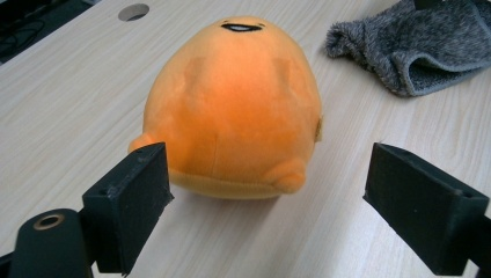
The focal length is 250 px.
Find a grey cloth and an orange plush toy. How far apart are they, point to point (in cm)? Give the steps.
Grey cloth: pixel (423, 48), depth ≈ 24.6 cm
Orange plush toy: pixel (232, 108), depth ≈ 13.8 cm
Offset across the image ≈ 19.7 cm
Depth offset = 24.6 - 13.8 = 10.8 cm
Straight-line distance = √(offset across the image² + depth offset²) = √(19.7² + 10.8²) = 22.5 cm
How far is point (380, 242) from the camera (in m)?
0.182
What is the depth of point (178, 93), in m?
0.147
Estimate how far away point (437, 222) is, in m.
0.069
